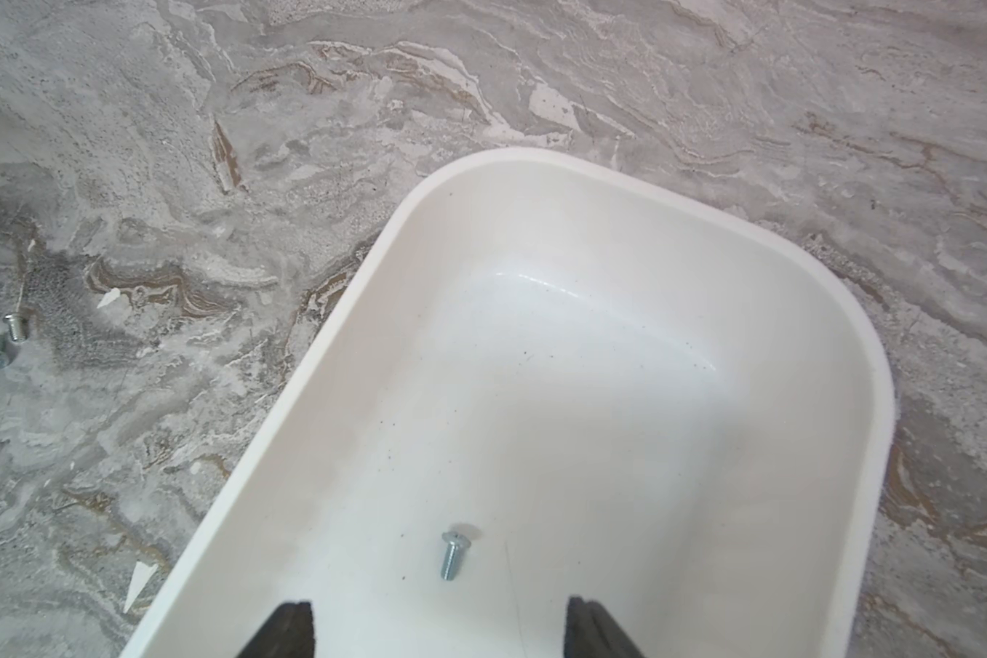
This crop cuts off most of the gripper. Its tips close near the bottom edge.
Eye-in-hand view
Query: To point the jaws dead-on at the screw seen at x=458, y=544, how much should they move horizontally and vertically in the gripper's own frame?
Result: right: 0.5 cm / down: 6.6 cm
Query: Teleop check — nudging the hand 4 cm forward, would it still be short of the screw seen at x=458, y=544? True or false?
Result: true
